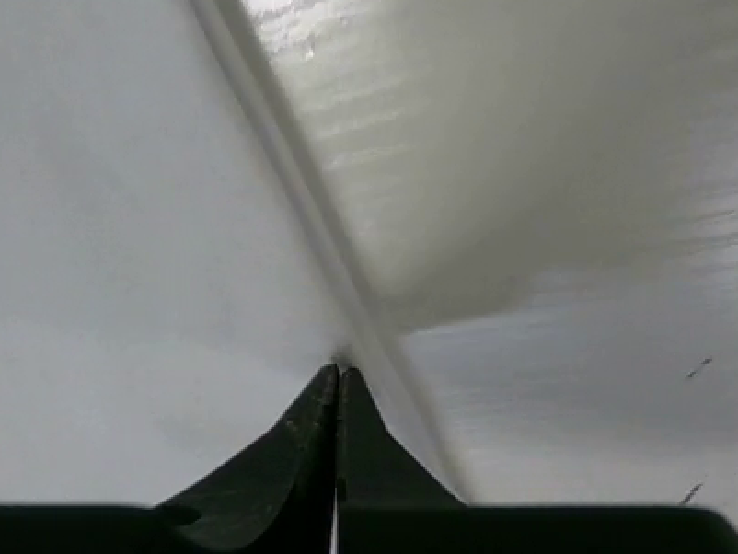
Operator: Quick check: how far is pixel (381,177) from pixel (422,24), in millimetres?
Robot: Around 29 mm, point to point.
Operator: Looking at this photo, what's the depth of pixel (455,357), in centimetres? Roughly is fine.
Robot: The camera is 15 cm from pixel (455,357).
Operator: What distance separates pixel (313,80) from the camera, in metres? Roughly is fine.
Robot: Pixel (313,80) sits about 0.13 m away.
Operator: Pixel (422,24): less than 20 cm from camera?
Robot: yes
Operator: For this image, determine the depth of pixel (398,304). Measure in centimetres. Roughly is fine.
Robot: 15 cm from the camera.
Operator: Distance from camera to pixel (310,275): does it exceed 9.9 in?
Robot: no
